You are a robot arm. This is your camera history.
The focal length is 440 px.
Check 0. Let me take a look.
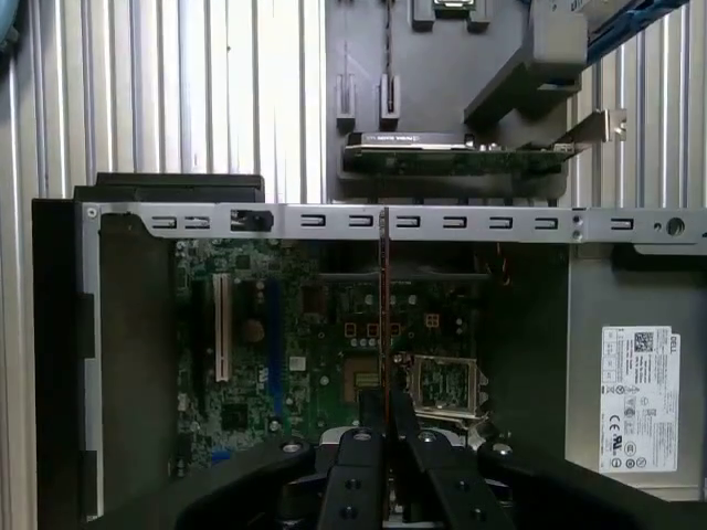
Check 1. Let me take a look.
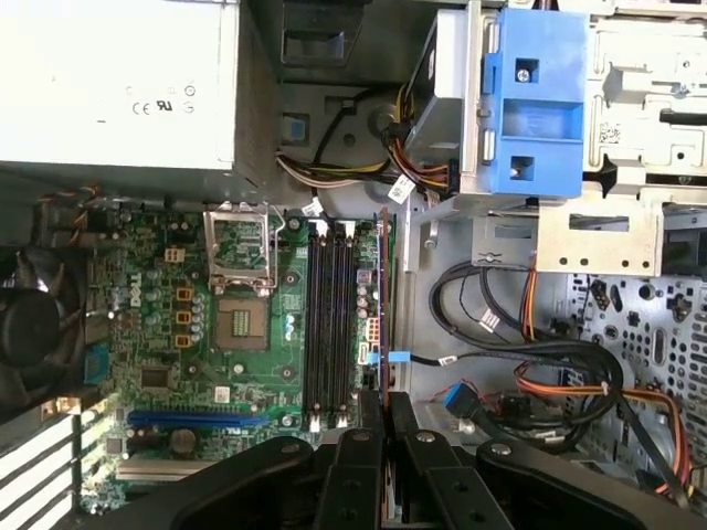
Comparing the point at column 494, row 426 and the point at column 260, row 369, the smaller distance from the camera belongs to the point at column 494, row 426.
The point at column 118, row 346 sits 34.5 centimeters from the camera.
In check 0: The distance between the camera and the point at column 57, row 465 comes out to 20.5 centimeters.
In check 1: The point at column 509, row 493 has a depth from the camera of 10.2 centimeters.
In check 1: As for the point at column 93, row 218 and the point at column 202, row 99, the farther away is the point at column 93, row 218.
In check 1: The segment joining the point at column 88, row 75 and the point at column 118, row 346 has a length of 22.0 centimeters.
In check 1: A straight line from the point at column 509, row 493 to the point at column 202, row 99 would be 19.5 centimeters long.
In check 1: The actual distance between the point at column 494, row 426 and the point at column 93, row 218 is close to 32.4 centimeters.
